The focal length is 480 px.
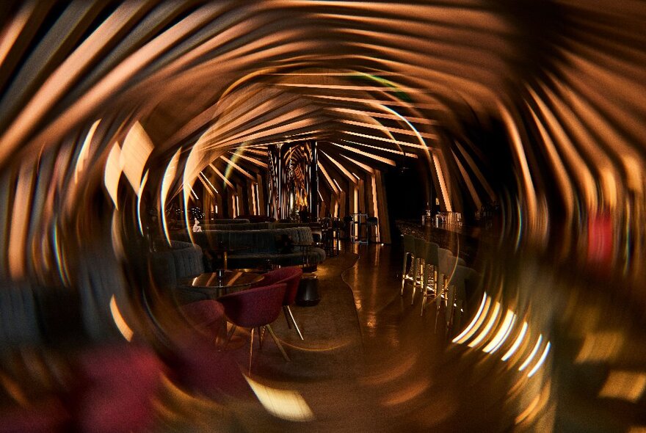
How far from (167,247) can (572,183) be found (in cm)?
723

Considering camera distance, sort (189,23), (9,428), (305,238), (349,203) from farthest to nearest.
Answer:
(349,203) → (305,238) → (189,23) → (9,428)

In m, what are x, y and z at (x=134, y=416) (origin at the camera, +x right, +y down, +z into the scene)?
(-0.71, 0.75, 1.80)

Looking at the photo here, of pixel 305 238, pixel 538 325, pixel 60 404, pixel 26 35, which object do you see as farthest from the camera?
pixel 305 238

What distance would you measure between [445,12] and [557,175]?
2480 millimetres

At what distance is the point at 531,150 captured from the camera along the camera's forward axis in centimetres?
568

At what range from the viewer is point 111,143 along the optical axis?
689cm

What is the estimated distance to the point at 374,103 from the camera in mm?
8477

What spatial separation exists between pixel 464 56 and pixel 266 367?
3.58 m

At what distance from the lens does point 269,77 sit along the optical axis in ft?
23.9

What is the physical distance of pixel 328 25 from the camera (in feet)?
15.6

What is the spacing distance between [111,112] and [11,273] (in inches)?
83.4

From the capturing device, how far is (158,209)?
13672 millimetres

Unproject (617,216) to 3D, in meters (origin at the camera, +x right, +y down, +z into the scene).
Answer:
(2.66, 0.00, 4.34)

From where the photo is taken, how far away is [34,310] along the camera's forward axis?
4.61 meters

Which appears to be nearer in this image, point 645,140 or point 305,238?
point 645,140

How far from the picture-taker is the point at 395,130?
9.94 m

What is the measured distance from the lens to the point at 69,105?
155 inches

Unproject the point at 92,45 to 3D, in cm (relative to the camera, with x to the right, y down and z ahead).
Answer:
(-172, -128, 359)

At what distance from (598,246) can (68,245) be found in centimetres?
688

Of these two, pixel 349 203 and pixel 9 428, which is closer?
pixel 9 428

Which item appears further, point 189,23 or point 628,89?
point 189,23

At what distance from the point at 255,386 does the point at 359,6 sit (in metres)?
3.16
